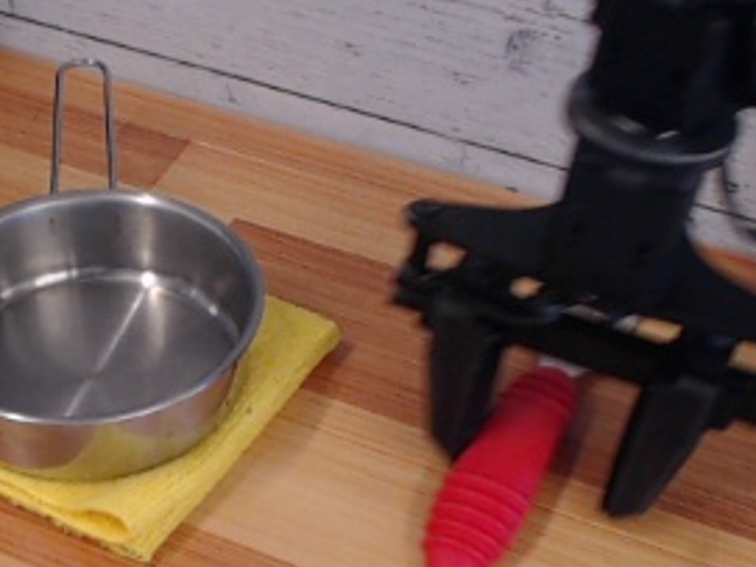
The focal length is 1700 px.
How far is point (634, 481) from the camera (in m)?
0.438
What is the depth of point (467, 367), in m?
0.440
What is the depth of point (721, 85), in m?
0.377
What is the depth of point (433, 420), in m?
0.456
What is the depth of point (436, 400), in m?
0.451
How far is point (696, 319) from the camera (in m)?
0.410
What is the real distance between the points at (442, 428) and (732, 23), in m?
0.137
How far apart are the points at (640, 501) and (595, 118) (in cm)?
10.7
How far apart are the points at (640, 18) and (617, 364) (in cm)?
9.5
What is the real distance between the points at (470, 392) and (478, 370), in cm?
0.7
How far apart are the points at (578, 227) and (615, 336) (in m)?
0.039
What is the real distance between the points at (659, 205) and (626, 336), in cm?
4.9
